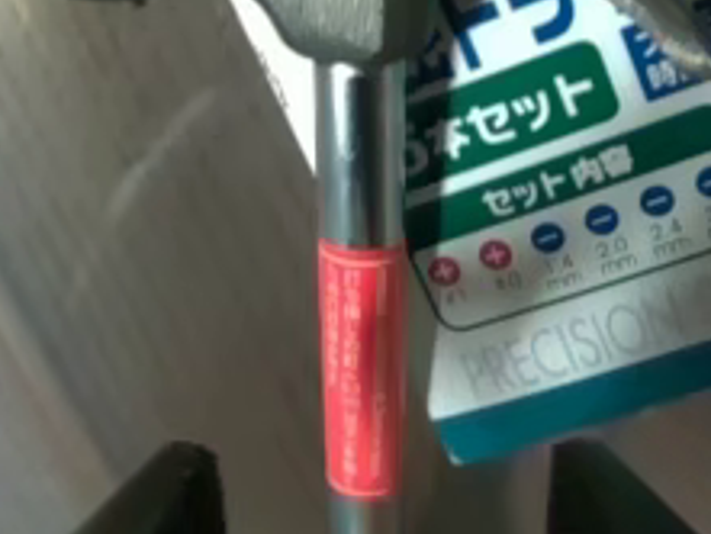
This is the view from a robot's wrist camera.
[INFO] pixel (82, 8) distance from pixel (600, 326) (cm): 8.0
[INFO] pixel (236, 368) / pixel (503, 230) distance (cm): 5.9
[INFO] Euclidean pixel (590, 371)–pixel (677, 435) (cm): 4.1
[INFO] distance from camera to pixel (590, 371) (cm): 12.4
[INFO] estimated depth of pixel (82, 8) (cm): 14.0
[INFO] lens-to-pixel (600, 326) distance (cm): 12.1
